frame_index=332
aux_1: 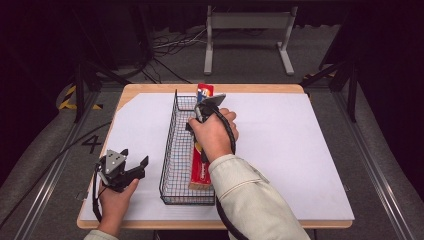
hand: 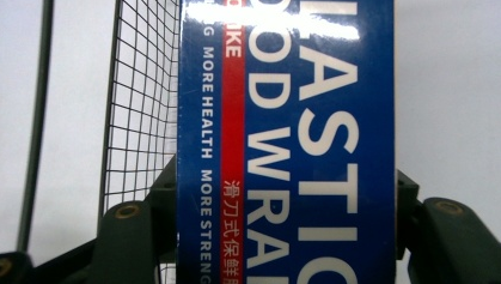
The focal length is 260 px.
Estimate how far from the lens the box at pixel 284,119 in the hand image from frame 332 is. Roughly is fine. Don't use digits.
Six centimetres.
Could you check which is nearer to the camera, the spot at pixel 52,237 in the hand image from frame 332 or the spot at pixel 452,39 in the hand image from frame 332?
The spot at pixel 452,39 in the hand image from frame 332.
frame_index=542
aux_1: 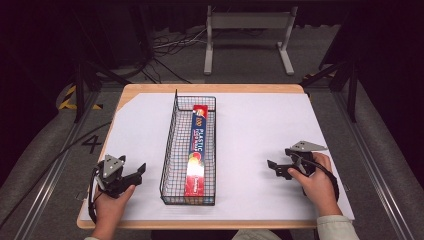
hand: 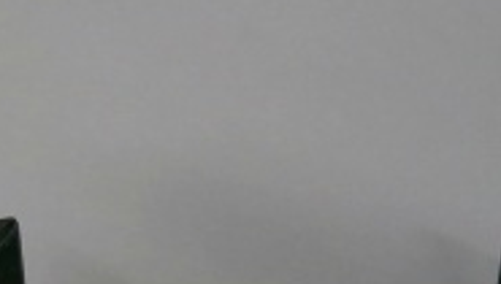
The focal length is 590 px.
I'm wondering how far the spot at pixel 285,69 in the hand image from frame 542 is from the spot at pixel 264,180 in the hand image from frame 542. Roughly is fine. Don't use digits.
Four centimetres.
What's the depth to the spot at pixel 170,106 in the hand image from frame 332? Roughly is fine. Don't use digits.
Twenty-three centimetres.
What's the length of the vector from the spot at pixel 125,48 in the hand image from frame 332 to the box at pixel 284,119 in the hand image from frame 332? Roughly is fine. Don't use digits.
Twenty-four centimetres.
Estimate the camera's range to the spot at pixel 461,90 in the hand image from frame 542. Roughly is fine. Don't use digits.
Sixteen centimetres.
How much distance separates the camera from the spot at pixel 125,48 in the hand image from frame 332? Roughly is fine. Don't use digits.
Twenty-four centimetres.
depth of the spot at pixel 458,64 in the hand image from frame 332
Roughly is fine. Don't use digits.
Seventeen centimetres.
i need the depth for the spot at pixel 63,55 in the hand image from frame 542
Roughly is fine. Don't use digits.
Eighteen centimetres.
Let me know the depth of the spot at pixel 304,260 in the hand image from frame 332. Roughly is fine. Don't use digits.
Six centimetres.
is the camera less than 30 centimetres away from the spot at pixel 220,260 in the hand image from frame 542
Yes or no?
Yes.
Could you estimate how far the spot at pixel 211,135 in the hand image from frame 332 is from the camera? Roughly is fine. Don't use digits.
Six centimetres.
